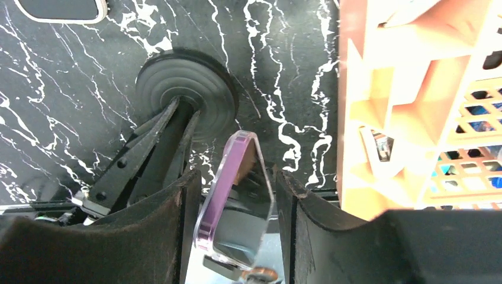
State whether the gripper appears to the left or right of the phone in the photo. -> right
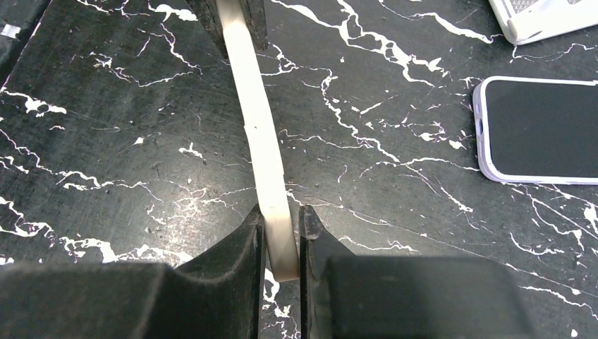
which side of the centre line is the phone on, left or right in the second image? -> right
